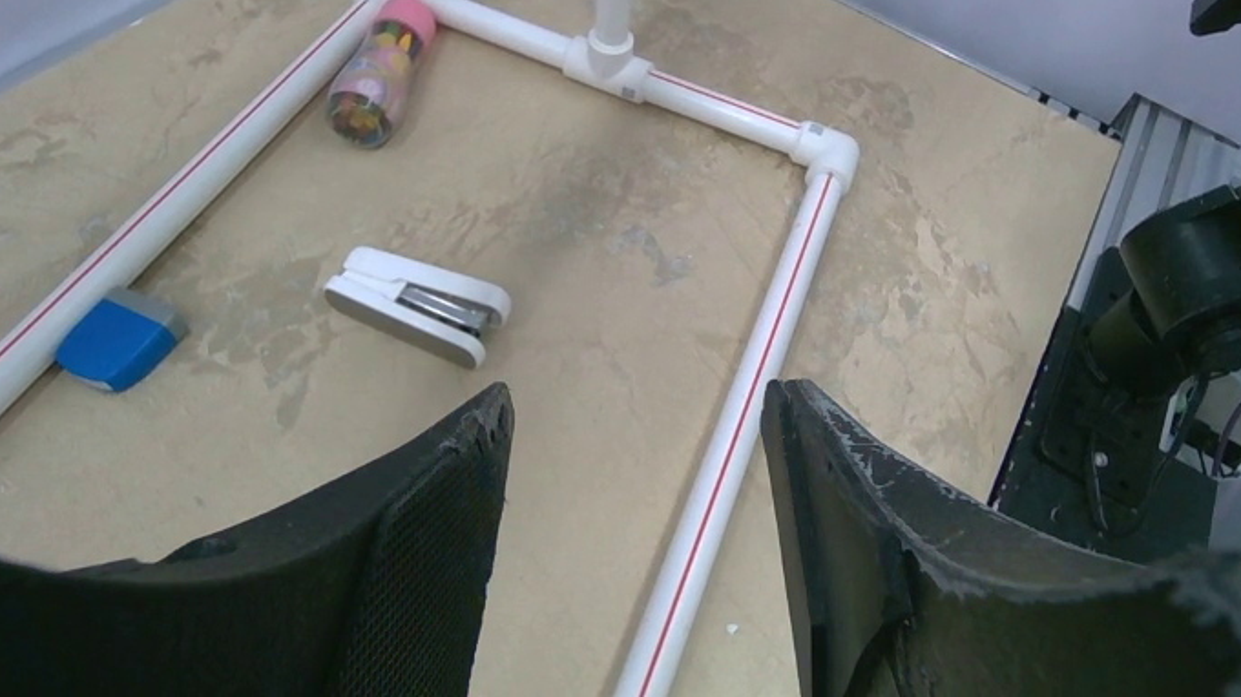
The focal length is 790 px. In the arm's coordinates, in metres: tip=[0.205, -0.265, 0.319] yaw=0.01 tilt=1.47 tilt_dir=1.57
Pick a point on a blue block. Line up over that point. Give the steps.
Blue block: at (117, 342)
Where the gripper would land: (601, 677)
Error right in the image ≈ -0.276 m
Error up in the image ≈ 0.154 m
Image right, in the arm's axes = (cos(yaw), sin(yaw)) = (cos(0.01), sin(0.01)) = (1.000, 0.010)
Image up, in the arm's axes = (-sin(yaw), cos(yaw)) = (-0.010, 1.000)
Move = error right · image right + error up · image up = -0.276 · (1.000, 0.010) + 0.154 · (-0.010, 1.000) = (-0.278, 0.151) m
New position = tip + move = (0.205, -0.265) + (-0.278, 0.151) = (-0.073, -0.114) m
Length of the move = √((-0.278)² + 0.151²) = 0.316 m
Lined up before moving (within 0.02 m)? 0.316 ≥ 0.02, so no
